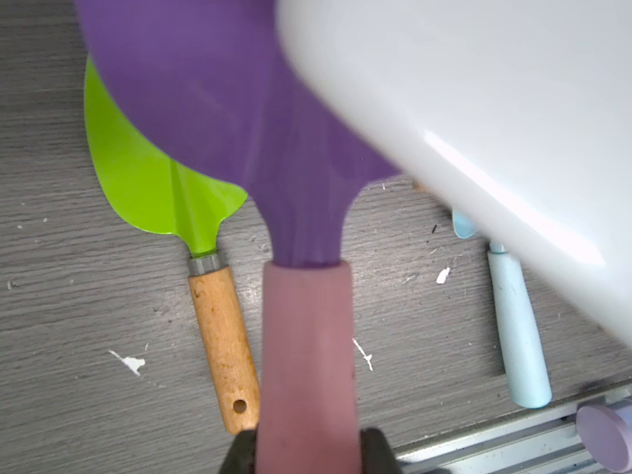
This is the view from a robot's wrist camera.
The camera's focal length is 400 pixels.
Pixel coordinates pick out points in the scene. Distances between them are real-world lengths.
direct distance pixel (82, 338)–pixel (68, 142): 9 cm
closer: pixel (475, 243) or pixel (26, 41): Pixel (26, 41)
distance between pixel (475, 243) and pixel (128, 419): 23 cm
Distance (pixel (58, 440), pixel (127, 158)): 15 cm
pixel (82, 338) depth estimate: 20 cm
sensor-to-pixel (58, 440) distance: 21 cm
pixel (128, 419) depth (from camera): 22 cm
